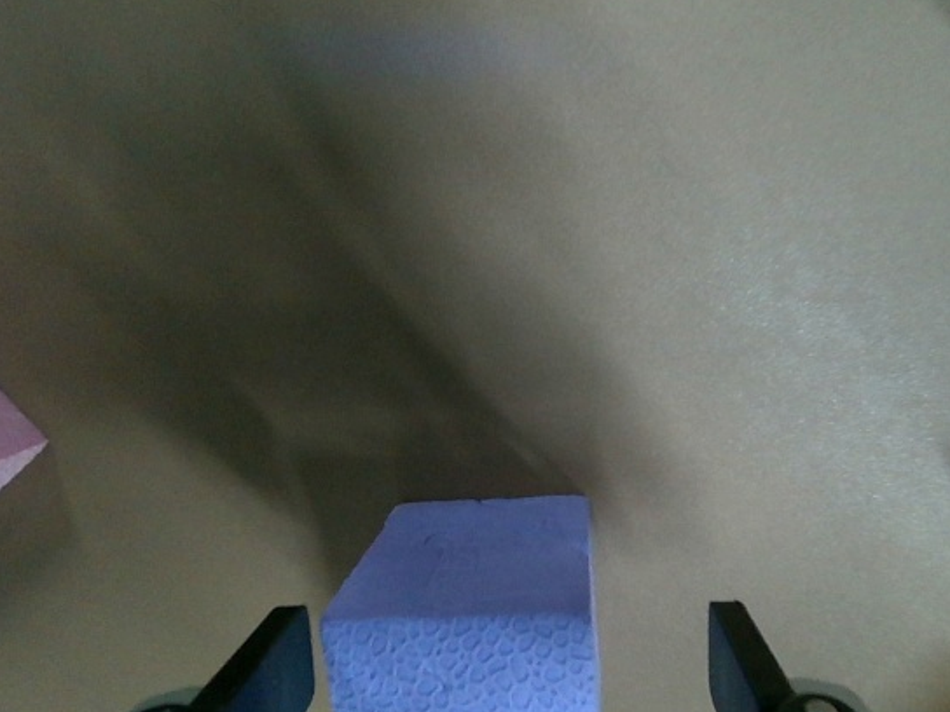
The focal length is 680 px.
Say the move that gets the fingers lined up with the pink block seen at 18,440.
Answer:
14.6cm left; 3.5cm up.
